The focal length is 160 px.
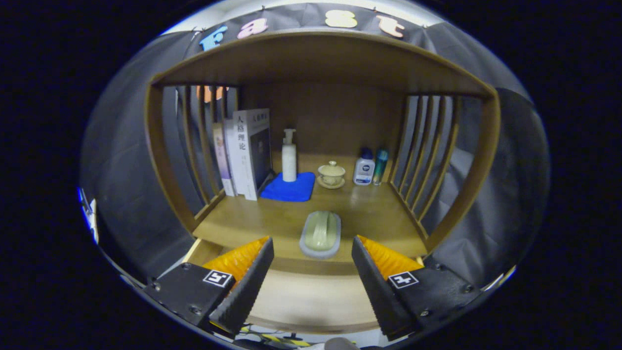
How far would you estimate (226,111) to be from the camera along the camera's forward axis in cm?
37.5

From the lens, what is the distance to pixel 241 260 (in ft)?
0.31

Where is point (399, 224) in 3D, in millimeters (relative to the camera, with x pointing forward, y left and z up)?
(331, -217, -139)

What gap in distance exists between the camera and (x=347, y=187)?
1.661ft

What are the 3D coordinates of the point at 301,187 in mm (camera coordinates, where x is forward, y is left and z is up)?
(470, 29, -43)

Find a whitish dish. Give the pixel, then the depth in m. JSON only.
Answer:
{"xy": [331, 176], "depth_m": 0.463}

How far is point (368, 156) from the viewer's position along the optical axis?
18.62 inches

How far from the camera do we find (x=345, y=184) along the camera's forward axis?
527 mm

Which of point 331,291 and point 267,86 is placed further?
point 267,86

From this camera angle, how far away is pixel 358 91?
407 millimetres

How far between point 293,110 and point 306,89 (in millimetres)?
91

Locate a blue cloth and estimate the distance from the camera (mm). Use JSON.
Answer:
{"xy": [288, 187], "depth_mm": 470}

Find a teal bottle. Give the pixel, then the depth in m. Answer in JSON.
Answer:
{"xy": [381, 164], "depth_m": 0.488}

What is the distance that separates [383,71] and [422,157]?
0.25 m

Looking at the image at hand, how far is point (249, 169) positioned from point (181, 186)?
3.548 ft

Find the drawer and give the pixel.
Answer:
(313, 298)

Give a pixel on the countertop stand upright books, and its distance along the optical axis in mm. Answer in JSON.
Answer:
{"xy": [246, 153], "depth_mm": 356}

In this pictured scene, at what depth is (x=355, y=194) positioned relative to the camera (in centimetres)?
47.1

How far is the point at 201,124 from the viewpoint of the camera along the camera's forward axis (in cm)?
29.1

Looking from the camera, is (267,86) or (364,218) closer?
(364,218)

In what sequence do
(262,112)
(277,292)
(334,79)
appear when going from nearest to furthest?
(277,292) < (334,79) < (262,112)

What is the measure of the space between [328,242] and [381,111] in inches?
17.61

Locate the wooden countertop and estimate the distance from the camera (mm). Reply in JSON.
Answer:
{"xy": [371, 214], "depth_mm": 376}
